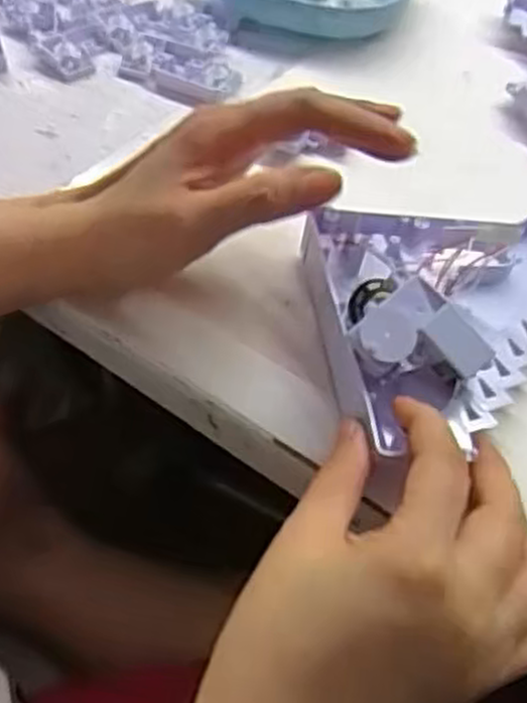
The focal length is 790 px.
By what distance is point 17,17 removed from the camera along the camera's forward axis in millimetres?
512

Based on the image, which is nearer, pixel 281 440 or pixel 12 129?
pixel 281 440

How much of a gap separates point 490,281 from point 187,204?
152mm

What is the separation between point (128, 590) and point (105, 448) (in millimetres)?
687

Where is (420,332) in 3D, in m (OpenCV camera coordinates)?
(0.062, -0.008, 0.315)

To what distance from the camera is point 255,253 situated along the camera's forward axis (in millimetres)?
393

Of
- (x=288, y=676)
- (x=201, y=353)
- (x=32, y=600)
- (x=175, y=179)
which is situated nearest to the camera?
(x=288, y=676)

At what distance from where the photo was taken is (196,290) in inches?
14.77

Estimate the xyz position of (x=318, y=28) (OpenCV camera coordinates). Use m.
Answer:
(0.037, -0.213, 0.518)

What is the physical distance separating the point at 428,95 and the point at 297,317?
0.22 metres

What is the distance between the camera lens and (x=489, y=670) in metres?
0.26

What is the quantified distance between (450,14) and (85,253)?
1.250 feet

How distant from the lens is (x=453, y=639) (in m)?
0.24

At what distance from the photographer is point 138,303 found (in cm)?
36.4

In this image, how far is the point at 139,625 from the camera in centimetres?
49.3

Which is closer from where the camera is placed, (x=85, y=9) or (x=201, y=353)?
(x=201, y=353)

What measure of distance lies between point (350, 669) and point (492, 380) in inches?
5.63

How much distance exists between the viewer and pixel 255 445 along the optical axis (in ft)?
1.12

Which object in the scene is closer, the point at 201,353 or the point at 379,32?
the point at 201,353

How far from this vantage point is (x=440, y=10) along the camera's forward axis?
57.0 centimetres

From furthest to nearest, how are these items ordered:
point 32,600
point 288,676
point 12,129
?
point 32,600 → point 12,129 → point 288,676

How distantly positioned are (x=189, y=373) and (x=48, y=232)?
3.32 inches

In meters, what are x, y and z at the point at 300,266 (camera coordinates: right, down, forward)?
(0.018, -0.042, 0.385)
